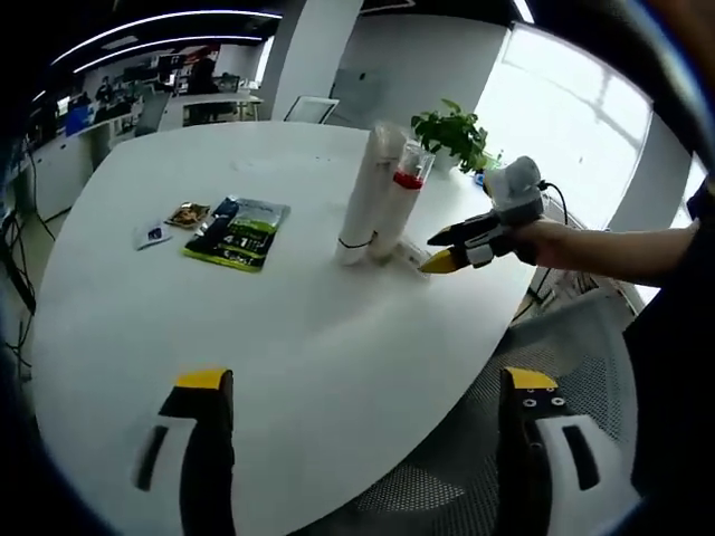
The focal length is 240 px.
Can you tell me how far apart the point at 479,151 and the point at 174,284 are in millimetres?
1096

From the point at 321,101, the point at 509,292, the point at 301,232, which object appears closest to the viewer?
the point at 301,232

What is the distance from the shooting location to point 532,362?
241mm

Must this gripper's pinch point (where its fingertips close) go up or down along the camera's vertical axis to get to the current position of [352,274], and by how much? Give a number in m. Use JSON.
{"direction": "up", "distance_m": 0.041}

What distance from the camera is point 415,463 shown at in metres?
0.152

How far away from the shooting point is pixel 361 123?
2934 millimetres

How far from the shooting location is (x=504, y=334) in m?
0.318

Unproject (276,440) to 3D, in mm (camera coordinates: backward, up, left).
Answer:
(-141, -138, 68)

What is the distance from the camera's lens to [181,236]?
25.9 centimetres

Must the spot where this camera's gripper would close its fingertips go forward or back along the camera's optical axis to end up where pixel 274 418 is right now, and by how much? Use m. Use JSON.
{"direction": "forward", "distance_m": 0.030}

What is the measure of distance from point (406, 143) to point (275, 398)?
0.287m

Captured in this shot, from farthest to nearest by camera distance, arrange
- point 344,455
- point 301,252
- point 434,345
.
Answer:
point 301,252
point 434,345
point 344,455

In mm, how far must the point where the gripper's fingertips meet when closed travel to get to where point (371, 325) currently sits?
135

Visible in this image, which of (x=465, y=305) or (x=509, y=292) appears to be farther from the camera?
(x=509, y=292)

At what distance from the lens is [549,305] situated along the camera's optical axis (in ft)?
5.314

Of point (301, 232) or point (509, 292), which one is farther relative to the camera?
point (509, 292)

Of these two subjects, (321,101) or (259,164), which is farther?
(321,101)

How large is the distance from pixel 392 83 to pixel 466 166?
7.878 feet

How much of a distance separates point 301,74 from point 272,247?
2.852 meters

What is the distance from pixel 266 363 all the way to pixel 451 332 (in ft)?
0.737

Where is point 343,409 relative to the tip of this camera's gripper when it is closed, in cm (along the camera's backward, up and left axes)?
(-5.5, -7.4, 1.4)

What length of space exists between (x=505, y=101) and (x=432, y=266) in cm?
260.6

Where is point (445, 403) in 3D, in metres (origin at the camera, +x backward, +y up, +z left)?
(-0.206, -0.143, -0.086)

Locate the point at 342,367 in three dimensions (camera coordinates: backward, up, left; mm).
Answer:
(-210, -96, 19)

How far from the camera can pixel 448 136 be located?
0.842m

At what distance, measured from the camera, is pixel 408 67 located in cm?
214.6

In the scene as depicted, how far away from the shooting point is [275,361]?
0.635 feet
